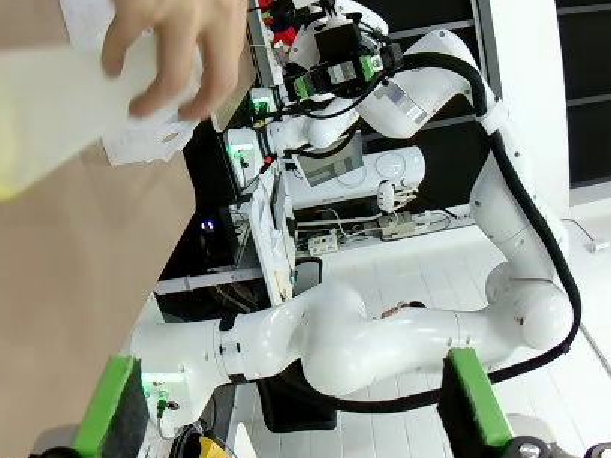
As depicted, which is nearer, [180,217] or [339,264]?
[180,217]

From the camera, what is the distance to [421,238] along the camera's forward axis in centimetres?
493.2

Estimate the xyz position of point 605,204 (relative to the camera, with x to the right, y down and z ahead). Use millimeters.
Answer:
(2932, -225, 4739)

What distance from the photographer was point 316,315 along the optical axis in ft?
2.80

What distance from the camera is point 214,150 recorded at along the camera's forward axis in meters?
1.86

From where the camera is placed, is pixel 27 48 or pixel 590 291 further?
pixel 590 291

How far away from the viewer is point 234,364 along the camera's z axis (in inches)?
33.36

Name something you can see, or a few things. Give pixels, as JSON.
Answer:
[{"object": "flask", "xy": [45, 115]}]

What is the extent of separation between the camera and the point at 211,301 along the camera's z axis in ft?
7.96

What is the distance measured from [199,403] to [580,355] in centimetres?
309.9

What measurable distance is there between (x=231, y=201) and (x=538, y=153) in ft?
11.57

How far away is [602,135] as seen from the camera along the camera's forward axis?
4579 millimetres

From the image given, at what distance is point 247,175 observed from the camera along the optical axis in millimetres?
2005

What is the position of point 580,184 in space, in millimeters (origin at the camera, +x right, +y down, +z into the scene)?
(2662, -413, 4781)

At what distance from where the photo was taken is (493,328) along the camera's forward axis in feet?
2.68

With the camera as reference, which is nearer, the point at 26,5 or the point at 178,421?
the point at 26,5

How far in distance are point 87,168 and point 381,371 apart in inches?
20.07

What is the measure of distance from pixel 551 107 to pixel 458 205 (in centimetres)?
127.9
